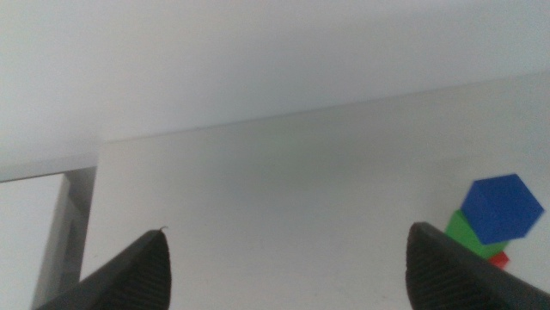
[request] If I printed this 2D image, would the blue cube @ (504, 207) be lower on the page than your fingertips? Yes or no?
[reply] No.
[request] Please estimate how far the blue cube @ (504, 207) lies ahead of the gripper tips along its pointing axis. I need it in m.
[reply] Moving straight along its axis, the tool tip reaches the level of the blue cube @ (504, 207) after 0.249 metres.
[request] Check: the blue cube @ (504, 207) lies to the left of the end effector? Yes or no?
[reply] no
